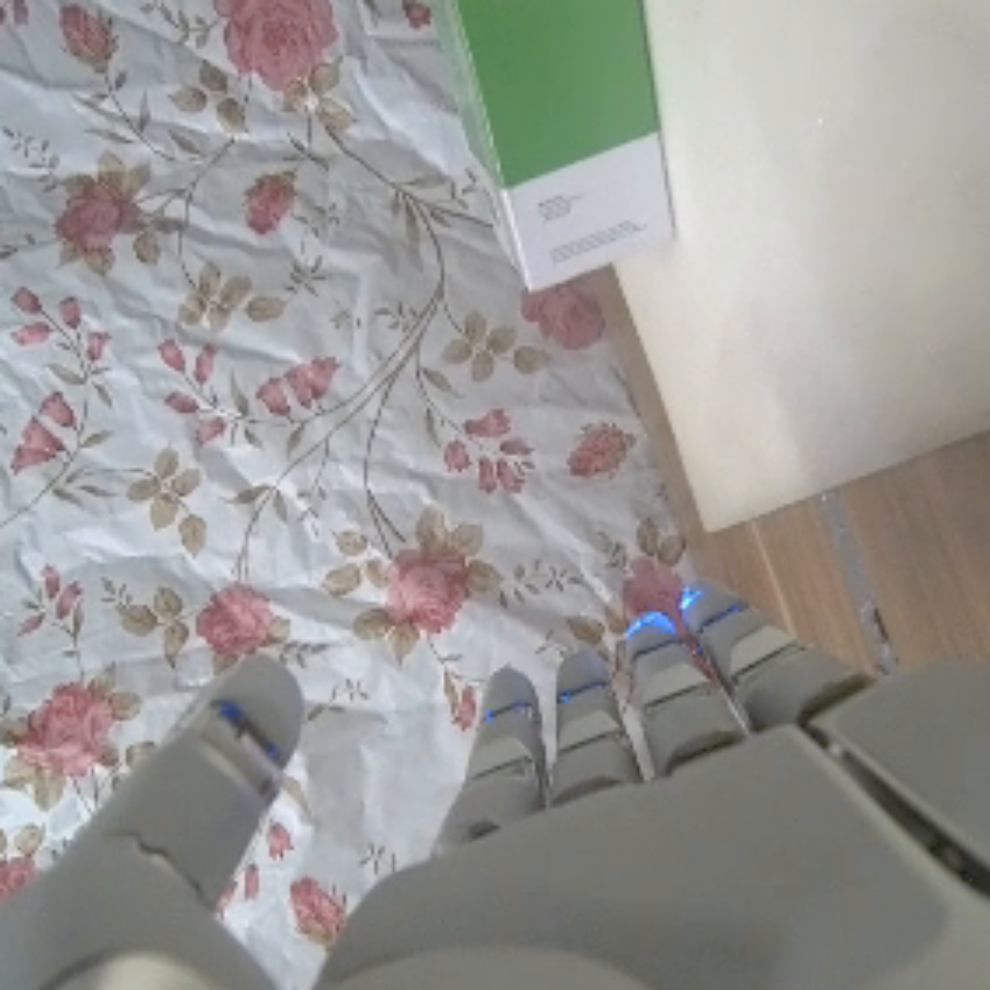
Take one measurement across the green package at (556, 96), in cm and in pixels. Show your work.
Physical size ≈ 6.3 cm
Edges: (480, 119), (651, 68)
Apparent size = √((651 - 480)² + (119 - 68)²) = 178 px
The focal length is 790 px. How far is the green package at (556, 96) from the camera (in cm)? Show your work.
Distance = focal length × physical size / apparent size = 790 × 6.3 / 178 = 28.0 cm
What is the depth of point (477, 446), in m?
0.529
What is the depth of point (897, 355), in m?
0.192
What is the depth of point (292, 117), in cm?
53.9
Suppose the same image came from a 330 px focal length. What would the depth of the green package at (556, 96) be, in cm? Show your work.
Distance = focal length × physical size / apparent size = 330 × 6.3 / 178 = 11.7 cm
